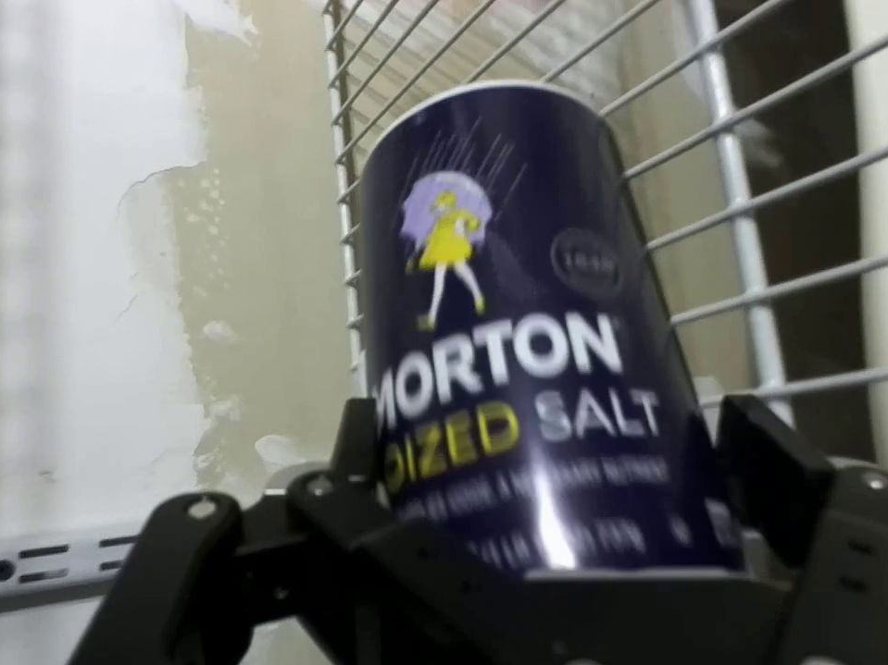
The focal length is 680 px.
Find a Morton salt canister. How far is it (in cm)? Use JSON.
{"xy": [544, 445], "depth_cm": 13.1}
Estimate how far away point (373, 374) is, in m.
0.163
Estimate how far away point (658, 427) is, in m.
0.136
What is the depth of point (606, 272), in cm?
15.1
